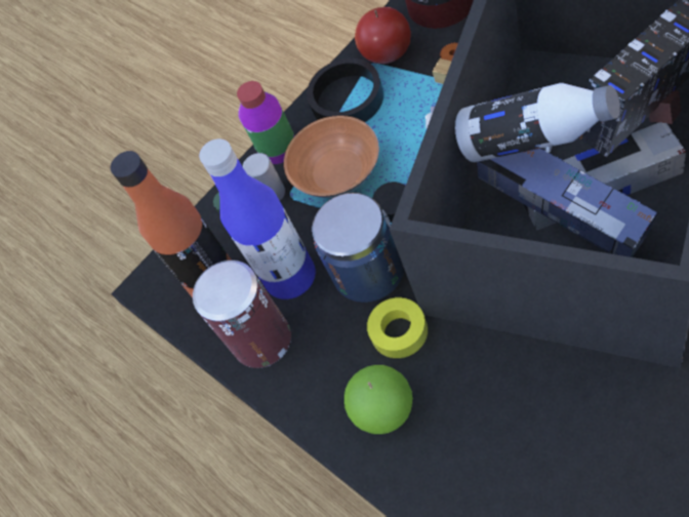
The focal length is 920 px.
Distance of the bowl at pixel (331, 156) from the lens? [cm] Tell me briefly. Looks like 109 centimeters.
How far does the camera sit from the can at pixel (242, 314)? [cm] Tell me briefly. About 88 centimeters.
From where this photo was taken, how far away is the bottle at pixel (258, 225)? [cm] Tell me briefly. About 90 centimeters.
